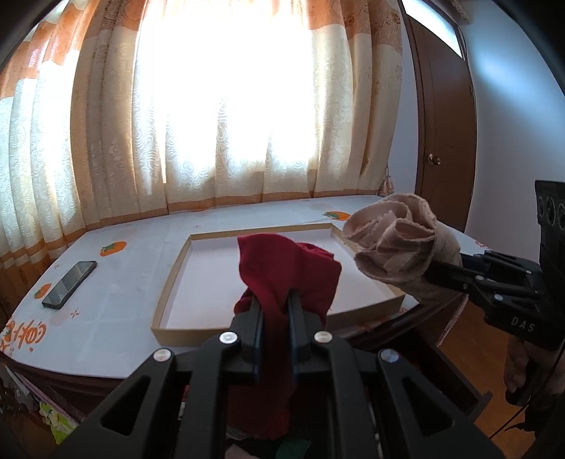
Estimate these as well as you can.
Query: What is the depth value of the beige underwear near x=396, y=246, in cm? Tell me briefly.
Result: In camera coordinates, the beige underwear near x=396, y=246 has a depth of 12.3 centimeters.
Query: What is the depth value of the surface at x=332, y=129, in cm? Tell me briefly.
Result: In camera coordinates, the surface at x=332, y=129 has a depth of 60.4 centimeters.
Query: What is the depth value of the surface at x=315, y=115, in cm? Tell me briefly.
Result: In camera coordinates, the surface at x=315, y=115 has a depth of 60.9 centimeters.
